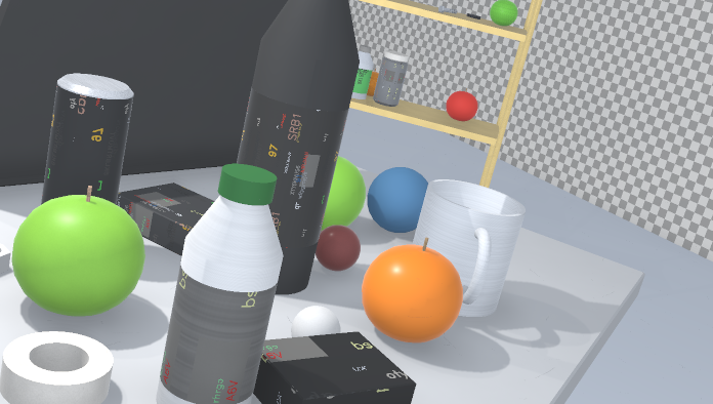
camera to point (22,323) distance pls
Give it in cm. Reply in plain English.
The camera's distance to point (22,323) comes out to 55.3cm.
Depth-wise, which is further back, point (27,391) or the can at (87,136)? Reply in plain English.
Between point (27,391) and the can at (87,136), the one lying at greater depth is the can at (87,136).
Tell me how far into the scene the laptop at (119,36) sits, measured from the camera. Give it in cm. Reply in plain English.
From the lens, the laptop at (119,36) is about 72.4cm away.
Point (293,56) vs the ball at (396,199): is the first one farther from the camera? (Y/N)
N
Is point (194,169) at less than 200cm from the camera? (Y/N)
Y
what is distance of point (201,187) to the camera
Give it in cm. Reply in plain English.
The range from the camera to point (201,187) is 88.3cm.
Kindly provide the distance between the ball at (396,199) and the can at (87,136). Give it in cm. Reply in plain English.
In the real scene, the ball at (396,199) and the can at (87,136) are separated by 33.0cm, point to point.
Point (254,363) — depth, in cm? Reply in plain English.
The camera's distance to point (254,363) comes out to 49.3cm.
